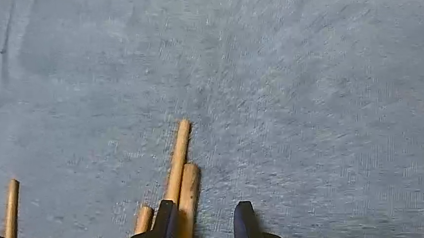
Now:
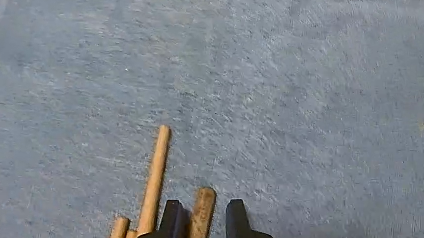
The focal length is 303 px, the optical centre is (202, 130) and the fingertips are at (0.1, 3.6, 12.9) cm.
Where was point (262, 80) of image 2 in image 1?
[272, 72]
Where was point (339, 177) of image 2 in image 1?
[352, 159]
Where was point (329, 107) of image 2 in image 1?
[339, 93]
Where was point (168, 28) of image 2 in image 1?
[183, 30]
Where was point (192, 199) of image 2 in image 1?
[211, 187]
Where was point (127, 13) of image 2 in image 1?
[145, 19]
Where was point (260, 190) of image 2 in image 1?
[275, 174]
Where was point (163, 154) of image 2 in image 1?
[184, 146]
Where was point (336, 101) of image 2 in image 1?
[346, 87]
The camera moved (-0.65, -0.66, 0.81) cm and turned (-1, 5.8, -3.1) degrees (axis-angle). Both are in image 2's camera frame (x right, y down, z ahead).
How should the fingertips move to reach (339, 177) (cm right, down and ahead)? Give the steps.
Match in image 1: (352, 159)
Lens distortion: significant, but it mostly cancels in the depth
Corrected for the turn = (352, 159) rotated by (1, -5.8, 3.1) degrees = (314, 159)
Parallax in x = 314 - 339 = -25 px
Pixels from centre = 314 - 202 = 112 px
Depth = (focal length * move right - pixels from centre * move ahead) / parallax = (303 * (-0.65) - 112 * 0.81) / (-25) = (-196.95 - 90.72) / (-25) = -287.67 / (-25) = 11.5 cm
Right of the camera: about 5.6 cm
Down from the camera: about 1.9 cm
Offset = (right, down, depth) - fingertips = (5.6, 1.9, 11.5) - (0.1, 3.6, 12.9) = (5.5, -1.7, -1.4) cm
Between the fingers? no
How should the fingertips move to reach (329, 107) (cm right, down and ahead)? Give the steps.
Match in image 1: (339, 93)
Lens distortion: too large to triangulate
Depth: about 13.6 cm
Right of the camera: about 6.1 cm
Down from the camera: about -1.1 cm
Offset = (right, down, depth) - fingertips = (6.1, -1.1, 13.6) - (0.1, 3.6, 12.9) = (6.0, -4.7, 0.7) cm
Between the fingers? no
